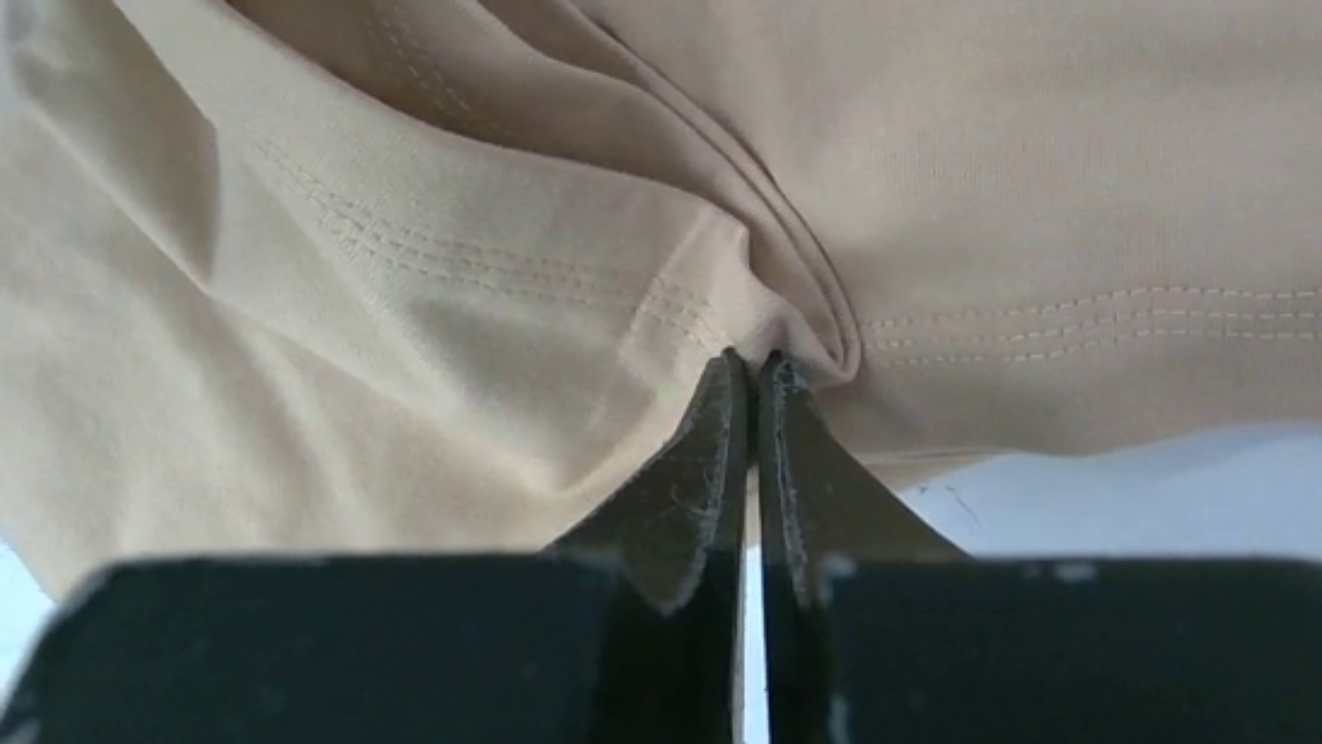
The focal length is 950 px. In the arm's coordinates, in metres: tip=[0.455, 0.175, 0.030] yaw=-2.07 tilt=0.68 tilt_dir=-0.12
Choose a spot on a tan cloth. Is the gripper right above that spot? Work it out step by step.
Tan cloth: pixel (1040, 51)
Where the gripper would land: (762, 378)
Gap right in the image ≈ 0.039 m
Gap up in the image ≈ 0.051 m
Image right, in the arm's axes = (cos(yaw), sin(yaw)) = (cos(-2.07), sin(-2.07)) = (-0.479, -0.878)
Image up, in the arm's axes = (-sin(yaw), cos(yaw)) = (0.878, -0.479)
Move = gap right · image right + gap up · image up = 0.039 · (-0.479, -0.878) + 0.051 · (0.878, -0.479) = (0.026, -0.059) m
Target = tip + move = (0.455, 0.175) + (0.026, -0.059) = (0.481, 0.116) m
Length of the move = √(0.026² + (-0.059)²) = 0.064 m
Lined up (within 0.02 m)? 0.064 ≥ 0.02, so no
